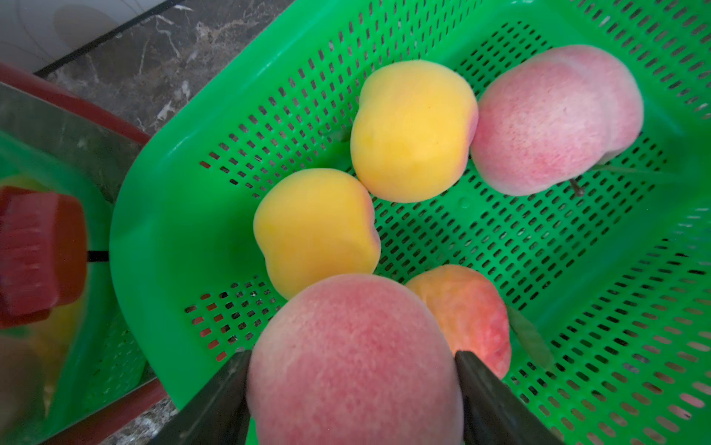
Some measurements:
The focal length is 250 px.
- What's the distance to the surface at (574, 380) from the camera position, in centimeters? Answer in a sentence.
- Along the camera's viewing axis, the surface at (574, 380) is 14.6 centimeters out.
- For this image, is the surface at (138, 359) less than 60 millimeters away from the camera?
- No
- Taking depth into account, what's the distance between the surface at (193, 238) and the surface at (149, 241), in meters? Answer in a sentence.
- As the crow flies, the surface at (193, 238) to the surface at (149, 241) is 0.023 meters.
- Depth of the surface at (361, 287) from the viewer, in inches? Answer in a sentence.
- The range from the camera to the surface at (361, 287) is 3.6 inches.
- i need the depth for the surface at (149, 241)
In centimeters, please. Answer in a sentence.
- The surface at (149, 241) lies at roughly 12.7 centimeters from the camera.
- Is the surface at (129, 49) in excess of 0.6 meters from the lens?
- No
